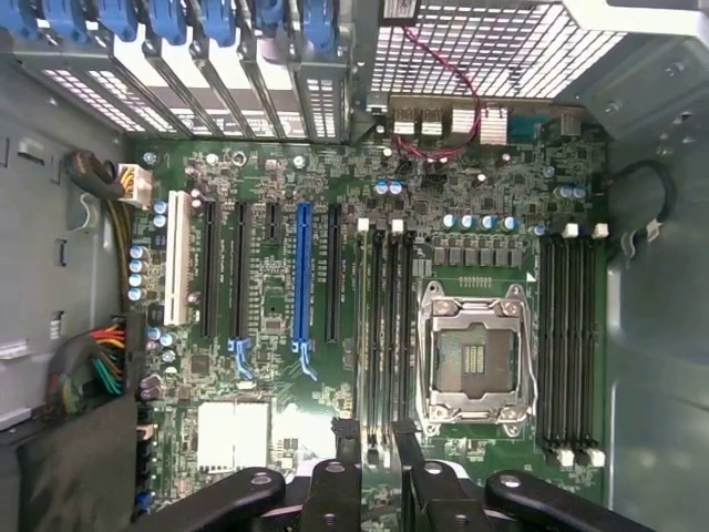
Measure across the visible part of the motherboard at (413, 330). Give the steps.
Physical size: about 30.5 cm
Edge pixels: (150, 338), (601, 326)
Size in pixels = sqrt((601 - 150)^2 + (338 - 326)^2) = 451 px
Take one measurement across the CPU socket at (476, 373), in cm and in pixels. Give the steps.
Physical size: about 8.4 cm
Edge pixels: (476, 422), (477, 297)
Size in pixels = sqrt((477 - 476)^2 + (422 - 297)^2) = 125 px
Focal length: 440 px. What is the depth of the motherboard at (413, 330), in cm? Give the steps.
Depth = focal length * physical size / size in pixels = 440 * 30.5 / 451 = 29.8 cm
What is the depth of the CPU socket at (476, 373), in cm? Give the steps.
Depth = focal length * physical size / size in pixels = 440 * 8.4 / 125 = 29.6 cm
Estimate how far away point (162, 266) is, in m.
0.292
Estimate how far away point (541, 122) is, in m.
0.293
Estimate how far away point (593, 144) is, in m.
0.304
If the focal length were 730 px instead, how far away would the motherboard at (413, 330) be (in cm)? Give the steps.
Depth = focal length * physical size / size in pixels = 730 * 30.5 / 451 = 49.4 cm
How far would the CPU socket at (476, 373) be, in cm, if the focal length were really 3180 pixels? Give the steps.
Depth = focal length * physical size / size in pixels = 3180 * 8.4 / 125 = 213.7 cm
